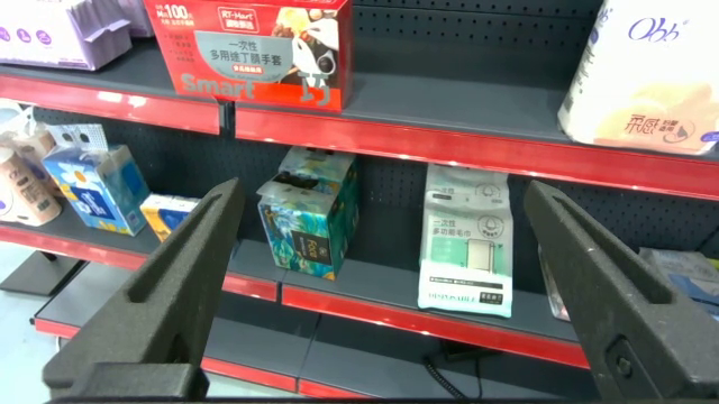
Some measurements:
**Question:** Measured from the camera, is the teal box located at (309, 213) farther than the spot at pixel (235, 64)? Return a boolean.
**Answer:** true

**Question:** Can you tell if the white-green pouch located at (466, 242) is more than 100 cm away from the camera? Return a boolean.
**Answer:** false

